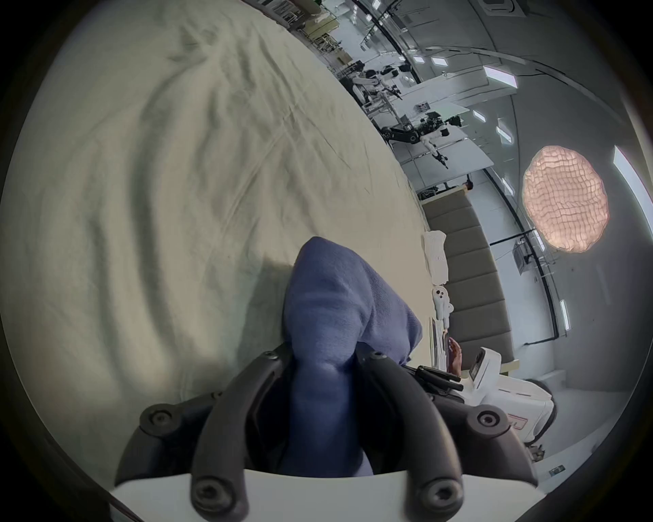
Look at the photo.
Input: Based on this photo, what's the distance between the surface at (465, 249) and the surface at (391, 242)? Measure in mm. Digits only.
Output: 909
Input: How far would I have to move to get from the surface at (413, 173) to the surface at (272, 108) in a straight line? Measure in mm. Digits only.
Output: 3496
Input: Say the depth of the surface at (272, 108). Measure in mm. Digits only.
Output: 159
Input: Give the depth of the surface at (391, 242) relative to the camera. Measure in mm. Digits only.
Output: 348
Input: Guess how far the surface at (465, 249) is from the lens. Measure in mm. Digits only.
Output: 941
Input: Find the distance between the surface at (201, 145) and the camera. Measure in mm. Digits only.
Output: 89
